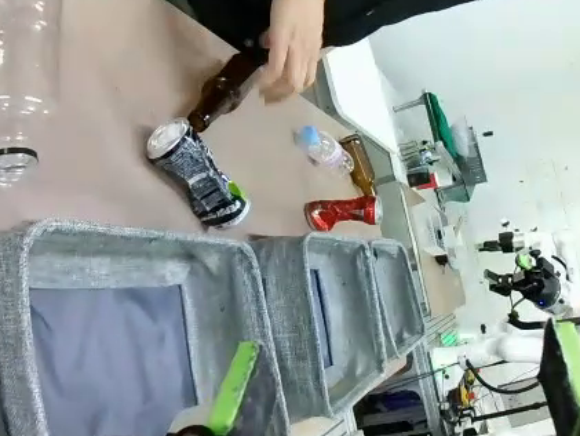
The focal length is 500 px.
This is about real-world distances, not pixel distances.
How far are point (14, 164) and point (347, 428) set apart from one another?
3.242ft

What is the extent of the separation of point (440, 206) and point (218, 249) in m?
2.331

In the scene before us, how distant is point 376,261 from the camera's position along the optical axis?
1.121 meters

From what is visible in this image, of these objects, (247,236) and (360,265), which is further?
(360,265)

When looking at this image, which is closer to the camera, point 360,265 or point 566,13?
point 360,265

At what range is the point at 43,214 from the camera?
1.236 ft

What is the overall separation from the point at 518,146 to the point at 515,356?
186.7 centimetres

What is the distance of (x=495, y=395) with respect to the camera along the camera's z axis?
90.36 inches

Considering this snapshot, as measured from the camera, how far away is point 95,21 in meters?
0.484

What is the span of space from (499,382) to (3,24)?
8.361 ft

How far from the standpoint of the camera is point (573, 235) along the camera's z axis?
2.991 m

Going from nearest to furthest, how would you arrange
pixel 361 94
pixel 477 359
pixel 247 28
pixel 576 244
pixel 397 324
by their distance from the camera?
pixel 247 28
pixel 397 324
pixel 361 94
pixel 477 359
pixel 576 244

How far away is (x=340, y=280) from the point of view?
81.7 cm

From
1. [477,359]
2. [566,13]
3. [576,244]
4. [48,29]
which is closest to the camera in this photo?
[48,29]

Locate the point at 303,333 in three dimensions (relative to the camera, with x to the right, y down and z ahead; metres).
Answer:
(0.014, 0.126, 0.538)

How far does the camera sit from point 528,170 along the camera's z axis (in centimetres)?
319.1

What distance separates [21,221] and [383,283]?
34.67 inches

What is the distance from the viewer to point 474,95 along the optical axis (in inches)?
133.33

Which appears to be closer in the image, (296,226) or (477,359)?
(296,226)

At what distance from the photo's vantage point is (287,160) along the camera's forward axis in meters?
0.852

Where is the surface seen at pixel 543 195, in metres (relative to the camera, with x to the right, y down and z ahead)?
(1.733, -0.153, 3.122)

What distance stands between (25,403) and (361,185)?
0.994 meters

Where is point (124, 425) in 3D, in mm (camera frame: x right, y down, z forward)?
(-143, 177, 388)
